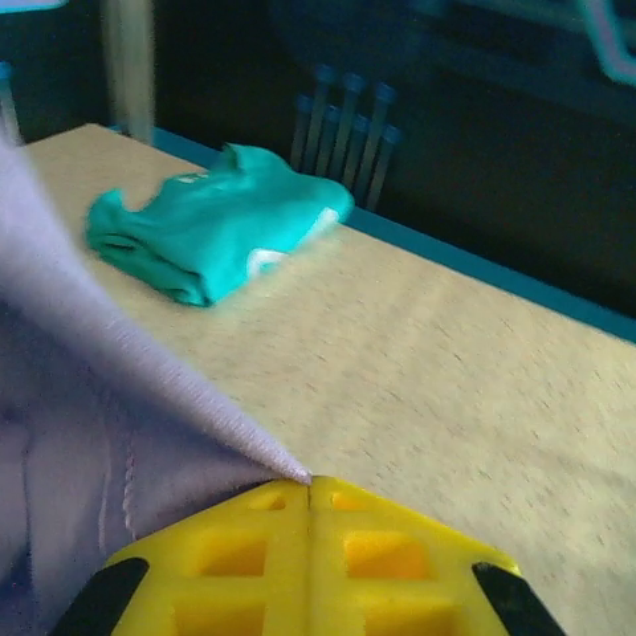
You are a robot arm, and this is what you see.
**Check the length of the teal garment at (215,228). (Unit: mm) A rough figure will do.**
238 mm

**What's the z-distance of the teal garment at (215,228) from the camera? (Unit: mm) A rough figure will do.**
432 mm

